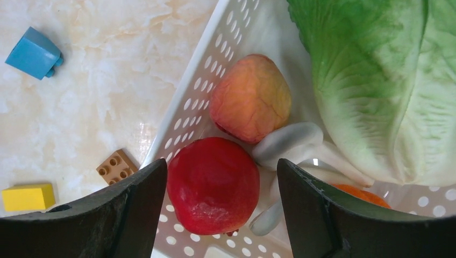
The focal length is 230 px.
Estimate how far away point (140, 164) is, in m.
0.238
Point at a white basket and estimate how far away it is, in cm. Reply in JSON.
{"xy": [238, 34], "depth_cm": 17.7}
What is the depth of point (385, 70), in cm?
11.5
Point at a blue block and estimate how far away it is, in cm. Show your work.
Position in the image: (35, 56)
Edge pixels: (25, 72), (49, 40)
Size in the image = √((49 − 25)² + (72 − 40)²) = 40 px
True size ≈ 3.8 cm
Distance from the camera = focal length × true size / size in the image = 230 × 3.8 / 40 = 21.9 cm
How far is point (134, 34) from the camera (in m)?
0.222
